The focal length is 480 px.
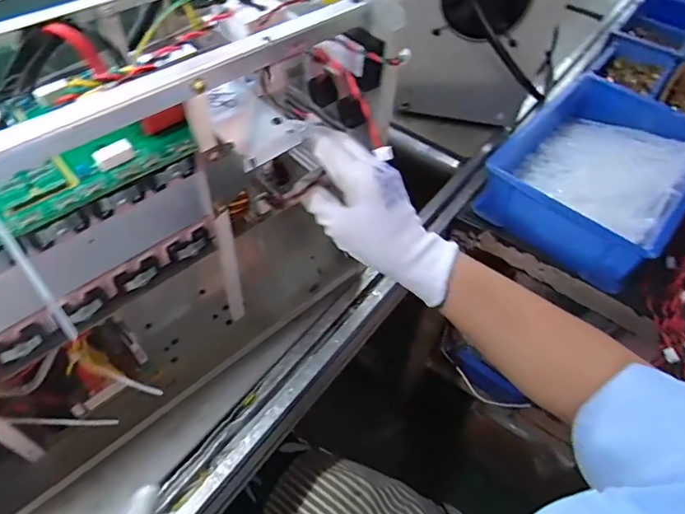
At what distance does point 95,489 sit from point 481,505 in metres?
1.021

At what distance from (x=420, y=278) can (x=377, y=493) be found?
0.325 metres

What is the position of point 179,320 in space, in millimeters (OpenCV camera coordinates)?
(-175, 68, 513)

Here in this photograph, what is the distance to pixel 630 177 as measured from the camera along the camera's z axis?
65.6cm

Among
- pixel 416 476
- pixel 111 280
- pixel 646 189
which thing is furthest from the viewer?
pixel 416 476

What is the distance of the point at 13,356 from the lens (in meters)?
0.330

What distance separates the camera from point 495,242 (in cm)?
64.0

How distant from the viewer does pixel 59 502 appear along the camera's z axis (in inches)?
16.29

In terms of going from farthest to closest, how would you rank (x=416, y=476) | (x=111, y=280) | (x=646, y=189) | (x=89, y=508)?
(x=416, y=476), (x=646, y=189), (x=89, y=508), (x=111, y=280)

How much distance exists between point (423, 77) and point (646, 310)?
0.463 meters

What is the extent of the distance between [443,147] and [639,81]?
363 millimetres

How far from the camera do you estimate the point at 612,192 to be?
25.13 inches

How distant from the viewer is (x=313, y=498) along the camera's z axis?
0.573 meters

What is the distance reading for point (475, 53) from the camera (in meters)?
0.648

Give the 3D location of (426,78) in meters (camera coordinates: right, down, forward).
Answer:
(0.134, -0.285, 0.773)

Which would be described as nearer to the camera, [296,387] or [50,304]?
[50,304]

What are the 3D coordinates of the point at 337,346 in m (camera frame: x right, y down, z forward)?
(-0.005, 0.099, 0.531)

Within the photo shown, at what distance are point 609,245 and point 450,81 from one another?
0.349 m

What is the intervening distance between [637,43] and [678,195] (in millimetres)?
357

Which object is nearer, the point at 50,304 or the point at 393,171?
the point at 50,304

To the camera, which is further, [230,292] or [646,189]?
[646,189]

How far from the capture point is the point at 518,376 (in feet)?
1.345

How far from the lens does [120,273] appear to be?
1.203ft
